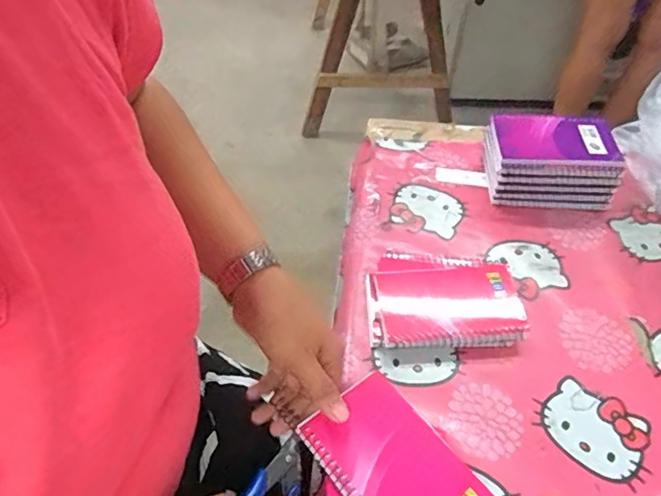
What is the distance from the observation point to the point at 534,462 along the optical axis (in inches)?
16.67

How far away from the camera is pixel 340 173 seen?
178.1 centimetres

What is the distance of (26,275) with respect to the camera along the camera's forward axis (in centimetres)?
20.7

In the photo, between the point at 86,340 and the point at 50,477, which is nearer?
the point at 50,477

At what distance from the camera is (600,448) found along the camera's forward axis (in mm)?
431

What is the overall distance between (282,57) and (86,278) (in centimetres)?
203.8

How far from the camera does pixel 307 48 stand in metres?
2.170

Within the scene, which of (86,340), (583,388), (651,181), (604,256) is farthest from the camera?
(651,181)

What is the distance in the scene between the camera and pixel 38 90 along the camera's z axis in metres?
0.223

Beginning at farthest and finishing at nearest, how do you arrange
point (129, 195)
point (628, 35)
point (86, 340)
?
point (628, 35) → point (129, 195) → point (86, 340)

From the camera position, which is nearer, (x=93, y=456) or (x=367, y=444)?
(x=93, y=456)

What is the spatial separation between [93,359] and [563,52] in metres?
1.727

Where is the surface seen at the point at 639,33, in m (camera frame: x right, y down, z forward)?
(0.806, -0.556, 1.422)

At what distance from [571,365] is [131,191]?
40.6 cm

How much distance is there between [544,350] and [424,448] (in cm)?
17.2

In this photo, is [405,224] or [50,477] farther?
[405,224]

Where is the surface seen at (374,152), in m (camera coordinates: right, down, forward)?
(0.054, -0.118, 0.667)

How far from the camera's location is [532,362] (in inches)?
18.96

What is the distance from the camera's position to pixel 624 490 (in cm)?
40.9

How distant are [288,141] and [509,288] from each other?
1429mm

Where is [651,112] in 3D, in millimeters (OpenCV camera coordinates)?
(326, -136, 550)

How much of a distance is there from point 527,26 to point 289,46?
913mm

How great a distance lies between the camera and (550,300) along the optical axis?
0.525 metres
